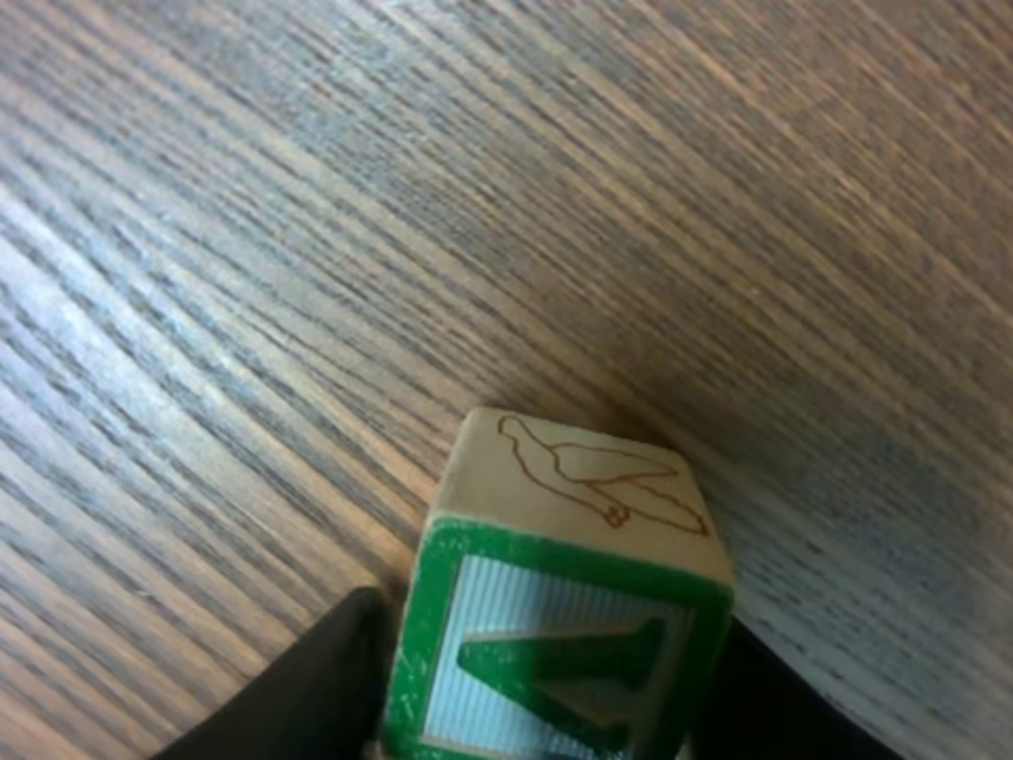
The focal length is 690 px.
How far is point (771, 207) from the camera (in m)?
0.082
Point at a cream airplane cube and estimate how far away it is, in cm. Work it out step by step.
Position in the image: (566, 611)
Edges: (415, 577), (720, 642)
Span in pixels = √((720 − 415)² + (642 − 577)²) = 312 px
Real span ≈ 3.0 cm
Depth = focal length × real span ÷ span in pixels = 690 × 3.0 ÷ 312 = 6.6 cm
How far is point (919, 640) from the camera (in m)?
0.097
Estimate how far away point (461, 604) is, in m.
0.065
